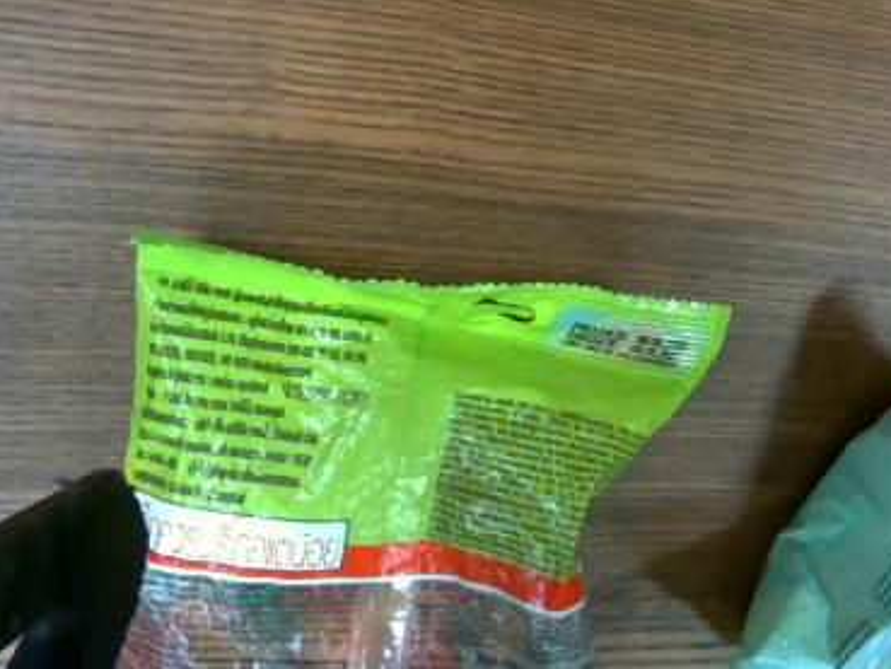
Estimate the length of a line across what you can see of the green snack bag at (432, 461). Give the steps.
Physical size ≈ 11.5 cm
Opposite edges: (129, 449), (619, 470)
Size in pixels = √((619 − 129)² + (470 − 449)²) = 490 px
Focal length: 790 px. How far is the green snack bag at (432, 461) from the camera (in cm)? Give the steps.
Distance = focal length × physical size / size in pixels = 790 × 11.5 / 490 = 18.5 cm
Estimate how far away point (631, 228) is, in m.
0.225
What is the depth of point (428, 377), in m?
0.182
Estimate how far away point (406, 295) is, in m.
0.182
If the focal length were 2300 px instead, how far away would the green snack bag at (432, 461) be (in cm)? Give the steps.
Distance = focal length × physical size / size in pixels = 2300 × 11.5 / 490 = 54.0 cm
